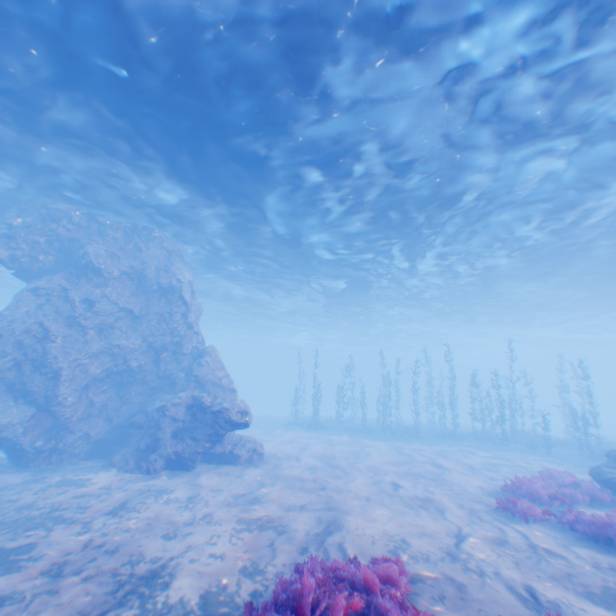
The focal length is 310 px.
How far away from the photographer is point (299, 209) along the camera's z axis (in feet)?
53.6

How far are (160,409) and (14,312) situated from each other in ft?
25.7

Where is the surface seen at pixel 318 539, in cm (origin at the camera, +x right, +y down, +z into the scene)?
(24, 556, 739)

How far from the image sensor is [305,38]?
8.40 m

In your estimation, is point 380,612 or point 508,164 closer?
point 380,612

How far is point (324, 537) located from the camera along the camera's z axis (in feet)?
24.6

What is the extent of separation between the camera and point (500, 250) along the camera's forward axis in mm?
19969

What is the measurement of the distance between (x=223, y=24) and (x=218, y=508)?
44.1 feet

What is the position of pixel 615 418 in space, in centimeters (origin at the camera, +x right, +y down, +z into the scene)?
(7713, 2764, 7725)

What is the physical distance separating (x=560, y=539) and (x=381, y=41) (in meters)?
14.0

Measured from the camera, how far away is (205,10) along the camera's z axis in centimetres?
787

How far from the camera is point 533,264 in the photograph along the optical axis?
21750 millimetres

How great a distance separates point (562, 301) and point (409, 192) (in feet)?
82.7

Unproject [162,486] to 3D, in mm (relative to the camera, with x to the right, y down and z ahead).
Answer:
(-5112, 6259, 10797)

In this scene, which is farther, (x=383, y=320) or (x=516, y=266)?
(x=383, y=320)

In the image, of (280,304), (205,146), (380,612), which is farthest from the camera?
(280,304)

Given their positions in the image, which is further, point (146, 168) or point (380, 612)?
point (146, 168)

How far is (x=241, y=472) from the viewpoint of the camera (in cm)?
1309

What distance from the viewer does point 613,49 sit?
8.38m

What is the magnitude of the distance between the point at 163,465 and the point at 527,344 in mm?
59073

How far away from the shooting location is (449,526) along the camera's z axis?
8414 millimetres

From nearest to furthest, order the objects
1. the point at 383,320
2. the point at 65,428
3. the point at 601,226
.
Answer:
the point at 65,428 < the point at 601,226 < the point at 383,320

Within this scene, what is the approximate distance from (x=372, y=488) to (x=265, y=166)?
13.7 meters
